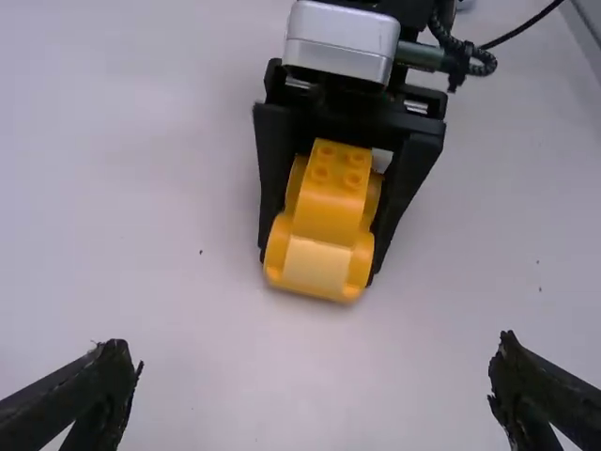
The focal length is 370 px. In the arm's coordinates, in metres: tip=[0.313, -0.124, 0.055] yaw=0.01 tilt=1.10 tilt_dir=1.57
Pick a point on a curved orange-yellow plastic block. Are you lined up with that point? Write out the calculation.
Curved orange-yellow plastic block: at (320, 244)
Where the gripper would land if it went straight down: (305, 424)
Offset right in the picture ≈ 0.007 m
Offset up in the picture ≈ 0.076 m
Picture right, in the arm's axes = (cos(yaw), sin(yaw)) = (cos(0.01), sin(0.01)) = (1.000, 0.010)
Picture up, in the arm's axes = (-sin(yaw), cos(yaw)) = (-0.010, 1.000)
Move = offset right * picture right + offset up * picture up = 0.007 * (1.000, 0.010) + 0.076 * (-0.010, 1.000) = (0.006, 0.076) m
Target = tip + move = (0.313, -0.124) + (0.006, 0.076) = (0.319, -0.048) m
Distance to move = sqrt(0.006^2 + 0.076^2) = 0.076 m
Lined up (within 0.02 m)? 0.076 >= 0.02, so no
